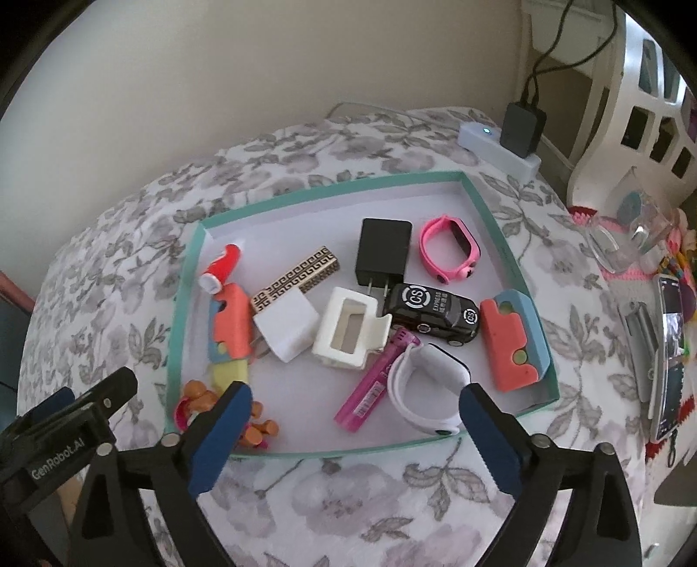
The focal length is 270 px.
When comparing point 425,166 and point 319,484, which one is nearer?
point 319,484

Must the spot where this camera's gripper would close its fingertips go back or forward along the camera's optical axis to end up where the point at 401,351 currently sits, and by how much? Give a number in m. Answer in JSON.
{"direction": "forward", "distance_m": 0.055}

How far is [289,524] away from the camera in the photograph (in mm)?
149

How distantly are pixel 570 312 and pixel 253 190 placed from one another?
0.383 metres

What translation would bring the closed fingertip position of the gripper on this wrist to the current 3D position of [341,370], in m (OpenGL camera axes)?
(-0.010, -0.010, -0.067)

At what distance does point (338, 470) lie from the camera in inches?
6.57

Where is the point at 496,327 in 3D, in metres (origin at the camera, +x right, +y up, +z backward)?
(0.104, -0.015, -0.174)

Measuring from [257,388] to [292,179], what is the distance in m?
0.251

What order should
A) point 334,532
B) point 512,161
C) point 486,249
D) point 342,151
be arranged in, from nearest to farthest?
point 334,532 → point 486,249 → point 512,161 → point 342,151

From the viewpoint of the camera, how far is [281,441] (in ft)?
0.585

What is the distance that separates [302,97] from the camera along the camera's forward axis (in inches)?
14.56

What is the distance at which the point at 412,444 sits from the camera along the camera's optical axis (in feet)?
0.482

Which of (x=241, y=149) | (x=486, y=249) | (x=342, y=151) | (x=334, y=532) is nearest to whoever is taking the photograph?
(x=334, y=532)

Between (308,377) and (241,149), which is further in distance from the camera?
(241,149)

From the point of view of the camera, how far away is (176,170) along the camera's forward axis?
405 mm

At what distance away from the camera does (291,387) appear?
7.68 inches

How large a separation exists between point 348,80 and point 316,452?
53.3 centimetres

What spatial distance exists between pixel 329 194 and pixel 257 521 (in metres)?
0.306

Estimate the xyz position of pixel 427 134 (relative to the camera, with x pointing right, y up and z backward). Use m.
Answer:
(0.110, 0.257, -0.329)

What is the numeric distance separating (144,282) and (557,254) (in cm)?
49.5

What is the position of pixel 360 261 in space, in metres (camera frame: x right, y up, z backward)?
(0.006, 0.036, -0.205)

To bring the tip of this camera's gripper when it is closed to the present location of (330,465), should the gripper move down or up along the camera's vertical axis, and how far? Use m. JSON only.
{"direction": "down", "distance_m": 0.077}

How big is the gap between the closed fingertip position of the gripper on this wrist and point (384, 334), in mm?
51

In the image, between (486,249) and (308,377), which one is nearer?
(308,377)

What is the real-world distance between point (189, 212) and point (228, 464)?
1.062 feet

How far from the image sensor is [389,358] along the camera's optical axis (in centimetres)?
18.1

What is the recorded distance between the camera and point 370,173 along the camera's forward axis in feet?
0.972
